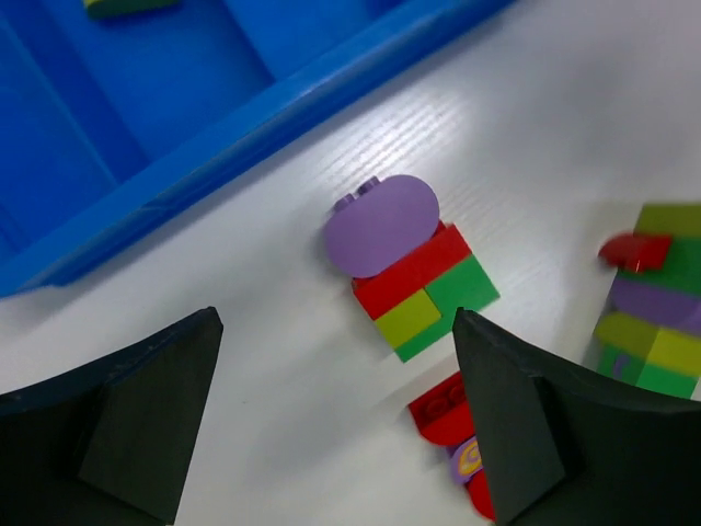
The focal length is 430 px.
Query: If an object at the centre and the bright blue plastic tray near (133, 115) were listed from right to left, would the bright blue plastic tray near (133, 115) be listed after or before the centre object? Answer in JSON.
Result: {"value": "after"}
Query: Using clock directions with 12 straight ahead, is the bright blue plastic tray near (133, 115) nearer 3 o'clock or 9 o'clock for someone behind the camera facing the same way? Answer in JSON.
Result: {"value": "9 o'clock"}
